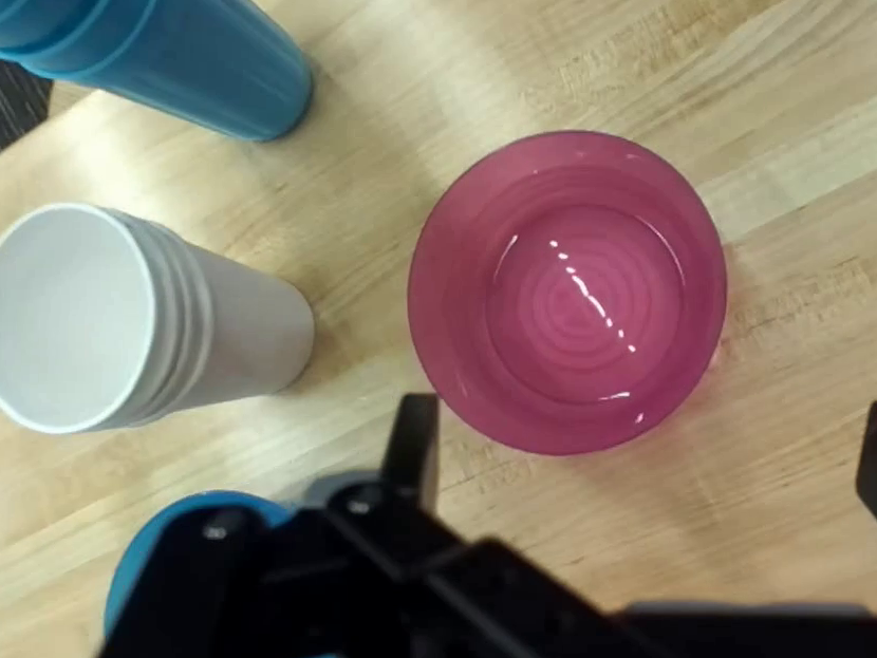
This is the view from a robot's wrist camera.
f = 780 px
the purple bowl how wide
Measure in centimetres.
11.9 cm

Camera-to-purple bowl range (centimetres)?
32.2 cm

